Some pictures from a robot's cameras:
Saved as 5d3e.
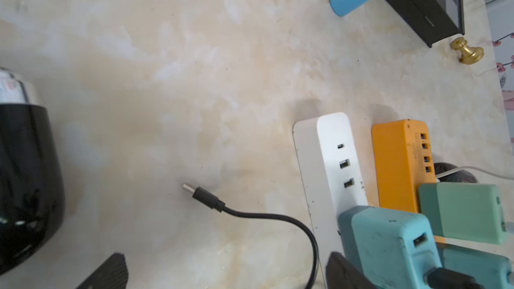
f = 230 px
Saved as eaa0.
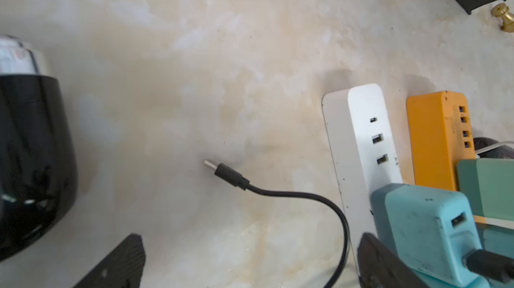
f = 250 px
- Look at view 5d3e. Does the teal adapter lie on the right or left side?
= right
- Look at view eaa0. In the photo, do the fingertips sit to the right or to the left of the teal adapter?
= left
